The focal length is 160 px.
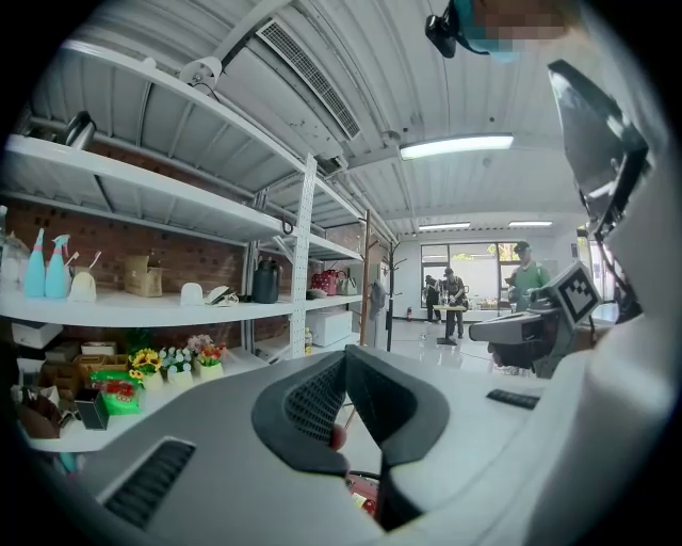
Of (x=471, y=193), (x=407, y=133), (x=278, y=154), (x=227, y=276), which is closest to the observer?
(x=278, y=154)

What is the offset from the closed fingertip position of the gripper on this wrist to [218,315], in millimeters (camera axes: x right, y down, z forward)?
(-470, 103, 388)

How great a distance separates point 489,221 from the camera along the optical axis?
350.8 centimetres

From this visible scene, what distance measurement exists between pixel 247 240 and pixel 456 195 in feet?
11.583

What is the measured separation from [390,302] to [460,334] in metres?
2.459

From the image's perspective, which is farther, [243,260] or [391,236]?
[391,236]

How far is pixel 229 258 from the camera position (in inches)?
42.99

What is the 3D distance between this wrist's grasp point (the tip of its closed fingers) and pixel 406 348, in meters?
3.132

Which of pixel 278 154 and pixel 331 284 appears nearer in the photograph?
pixel 278 154

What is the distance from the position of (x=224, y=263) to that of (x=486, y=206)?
4471 mm

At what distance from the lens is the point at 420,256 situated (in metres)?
5.030

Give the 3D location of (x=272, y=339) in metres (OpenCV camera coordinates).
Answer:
(-0.662, 0.616, 1.352)

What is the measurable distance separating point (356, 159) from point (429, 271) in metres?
4.372

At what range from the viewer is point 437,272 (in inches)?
193.67

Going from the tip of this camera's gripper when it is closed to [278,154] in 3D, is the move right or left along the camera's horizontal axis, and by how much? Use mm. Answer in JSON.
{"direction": "left", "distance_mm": 360}

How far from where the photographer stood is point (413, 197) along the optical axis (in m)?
2.928

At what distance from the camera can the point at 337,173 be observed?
1.808 metres

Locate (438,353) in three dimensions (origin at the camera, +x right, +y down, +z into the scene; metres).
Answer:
(1.613, 1.381, 2.363)

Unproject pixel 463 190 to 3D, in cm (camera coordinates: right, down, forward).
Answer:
(219.6, -152.9, 239.3)

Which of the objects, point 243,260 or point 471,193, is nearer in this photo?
point 243,260

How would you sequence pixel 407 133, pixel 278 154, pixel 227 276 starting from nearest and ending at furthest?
pixel 278 154 → pixel 227 276 → pixel 407 133

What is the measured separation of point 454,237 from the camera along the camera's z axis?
463.6cm

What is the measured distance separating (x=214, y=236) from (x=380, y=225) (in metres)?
3.275

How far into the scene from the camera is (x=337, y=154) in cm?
153.3

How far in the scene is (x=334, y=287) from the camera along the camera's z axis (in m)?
1.432

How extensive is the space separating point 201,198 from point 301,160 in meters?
1.490

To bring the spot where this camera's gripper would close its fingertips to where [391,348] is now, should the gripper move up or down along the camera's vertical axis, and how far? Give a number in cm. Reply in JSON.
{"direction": "down", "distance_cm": 132.6}
